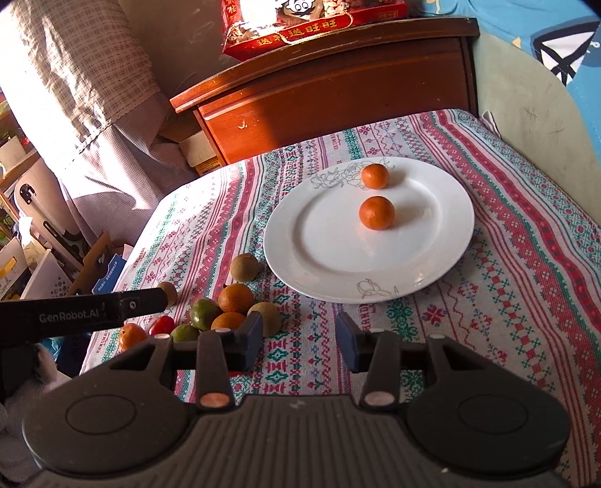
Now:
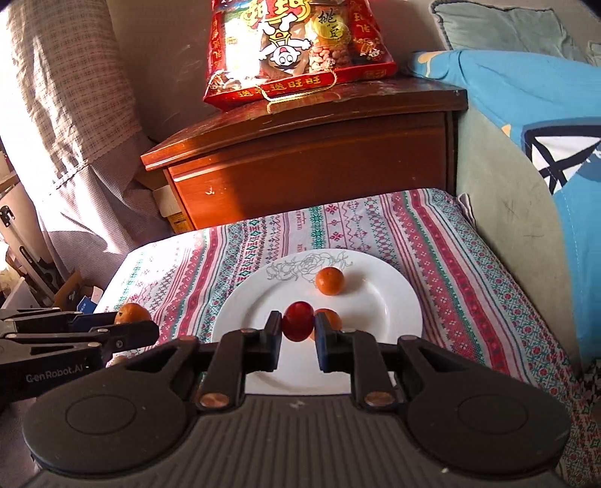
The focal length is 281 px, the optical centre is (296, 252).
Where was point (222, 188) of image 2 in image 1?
[255, 120]
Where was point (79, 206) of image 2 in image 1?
[104, 167]
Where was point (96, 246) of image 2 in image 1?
[124, 205]
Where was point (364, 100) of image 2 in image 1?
[384, 27]
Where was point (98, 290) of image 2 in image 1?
[128, 247]
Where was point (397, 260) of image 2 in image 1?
[436, 164]
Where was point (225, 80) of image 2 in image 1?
[243, 30]
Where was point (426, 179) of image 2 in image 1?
[450, 101]
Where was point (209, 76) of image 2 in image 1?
[226, 29]
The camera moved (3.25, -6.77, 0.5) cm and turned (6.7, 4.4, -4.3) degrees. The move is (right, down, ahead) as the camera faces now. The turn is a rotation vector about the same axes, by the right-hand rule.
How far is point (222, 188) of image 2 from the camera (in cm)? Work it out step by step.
Match in image 1: (255, 120)
Lens distortion: too large to triangulate
Depth by eye ≈ 42.7 cm
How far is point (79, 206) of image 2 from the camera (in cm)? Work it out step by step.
Match in image 1: (104, 167)
Lens distortion: too large to triangulate
Depth by eye ≈ 50.1 cm
